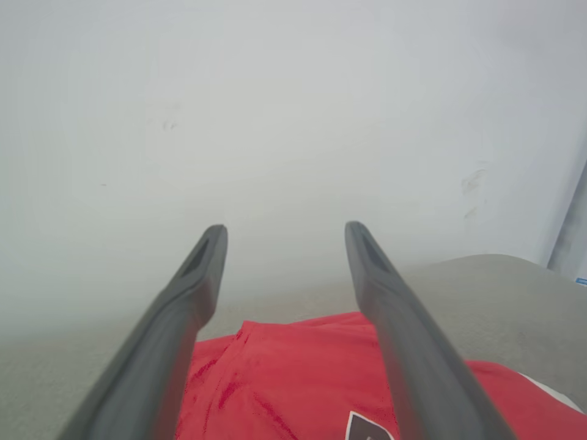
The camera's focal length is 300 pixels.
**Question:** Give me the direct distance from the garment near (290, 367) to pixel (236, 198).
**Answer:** A straight line from the garment near (290, 367) to pixel (236, 198) would be 33.5 cm long.

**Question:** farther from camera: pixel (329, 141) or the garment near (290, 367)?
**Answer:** Checking pixel (329, 141) against the garment near (290, 367), the farther from the camera turns out to be pixel (329, 141).

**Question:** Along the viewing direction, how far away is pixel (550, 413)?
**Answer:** As far as I can tell, pixel (550, 413) is 23.7 cm from the camera.

